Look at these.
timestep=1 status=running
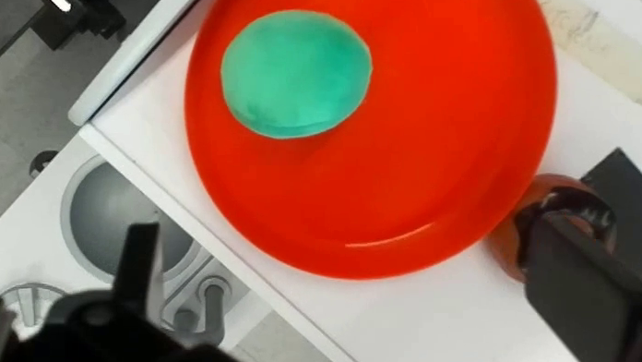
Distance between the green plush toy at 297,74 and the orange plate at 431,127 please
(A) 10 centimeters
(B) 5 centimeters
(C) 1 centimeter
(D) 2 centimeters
A
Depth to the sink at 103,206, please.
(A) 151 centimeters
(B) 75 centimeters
B
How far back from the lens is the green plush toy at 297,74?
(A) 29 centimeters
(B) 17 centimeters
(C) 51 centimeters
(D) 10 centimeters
A
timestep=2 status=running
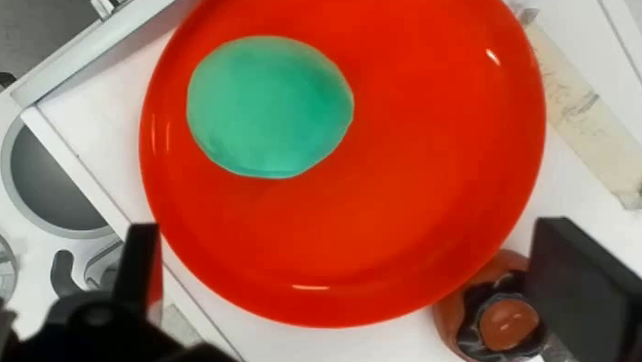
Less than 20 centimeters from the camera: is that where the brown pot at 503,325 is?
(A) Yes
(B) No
B
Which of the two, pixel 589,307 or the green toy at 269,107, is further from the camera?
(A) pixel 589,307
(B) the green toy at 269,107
B
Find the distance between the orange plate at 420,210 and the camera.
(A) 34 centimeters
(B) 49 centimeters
A
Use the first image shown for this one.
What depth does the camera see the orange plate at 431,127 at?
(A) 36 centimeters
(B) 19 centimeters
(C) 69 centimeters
A
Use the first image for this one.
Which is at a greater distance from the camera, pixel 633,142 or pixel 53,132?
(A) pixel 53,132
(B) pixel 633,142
A
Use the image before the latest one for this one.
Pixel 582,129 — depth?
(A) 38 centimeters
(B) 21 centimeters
A
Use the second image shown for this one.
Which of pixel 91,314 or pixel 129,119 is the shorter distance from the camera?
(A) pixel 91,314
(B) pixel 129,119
A
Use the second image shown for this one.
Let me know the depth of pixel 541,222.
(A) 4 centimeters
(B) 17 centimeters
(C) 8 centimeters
B
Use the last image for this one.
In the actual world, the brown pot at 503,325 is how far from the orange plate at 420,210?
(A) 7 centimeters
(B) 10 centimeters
A
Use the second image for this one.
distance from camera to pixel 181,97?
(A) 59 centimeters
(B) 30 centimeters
B
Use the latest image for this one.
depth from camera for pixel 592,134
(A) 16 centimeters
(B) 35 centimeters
B
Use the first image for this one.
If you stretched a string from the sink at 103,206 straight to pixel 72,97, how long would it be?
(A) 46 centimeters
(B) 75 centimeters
A
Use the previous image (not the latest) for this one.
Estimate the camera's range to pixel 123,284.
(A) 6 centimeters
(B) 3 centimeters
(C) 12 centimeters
C
